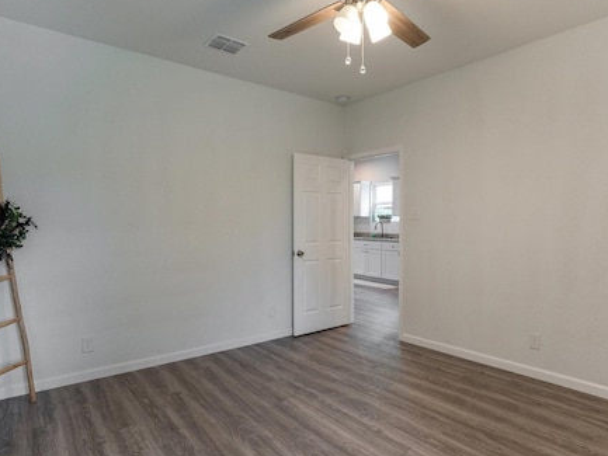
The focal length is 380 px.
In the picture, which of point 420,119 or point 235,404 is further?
point 420,119

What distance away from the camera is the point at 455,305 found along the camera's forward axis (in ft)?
12.4

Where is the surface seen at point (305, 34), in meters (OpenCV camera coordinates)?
(0.02, -1.59, 3.18)

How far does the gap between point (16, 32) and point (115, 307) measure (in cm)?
229

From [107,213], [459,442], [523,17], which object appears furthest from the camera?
[107,213]

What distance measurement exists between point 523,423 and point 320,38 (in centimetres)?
328

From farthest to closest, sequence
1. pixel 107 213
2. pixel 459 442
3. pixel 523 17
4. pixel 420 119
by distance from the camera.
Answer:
pixel 420 119 → pixel 107 213 → pixel 523 17 → pixel 459 442

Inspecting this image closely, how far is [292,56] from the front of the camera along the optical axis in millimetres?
3597

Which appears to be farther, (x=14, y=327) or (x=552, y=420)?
(x=14, y=327)

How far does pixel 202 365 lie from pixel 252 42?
2.96m

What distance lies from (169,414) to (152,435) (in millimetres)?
266

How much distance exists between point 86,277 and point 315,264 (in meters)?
2.40

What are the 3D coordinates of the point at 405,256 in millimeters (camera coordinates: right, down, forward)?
(1157, 319, 4274)

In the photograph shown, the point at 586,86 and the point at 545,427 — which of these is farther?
the point at 586,86

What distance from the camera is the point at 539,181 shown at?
3.16 m

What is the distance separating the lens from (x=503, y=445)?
87.4 inches

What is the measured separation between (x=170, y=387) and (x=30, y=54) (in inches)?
112

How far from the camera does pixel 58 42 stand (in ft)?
10.7

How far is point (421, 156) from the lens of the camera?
4110 mm

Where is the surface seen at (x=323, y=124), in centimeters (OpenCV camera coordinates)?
(27, -132, 490)

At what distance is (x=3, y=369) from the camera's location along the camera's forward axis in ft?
9.57

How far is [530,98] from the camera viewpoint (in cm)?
321

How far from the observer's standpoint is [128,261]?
355 cm
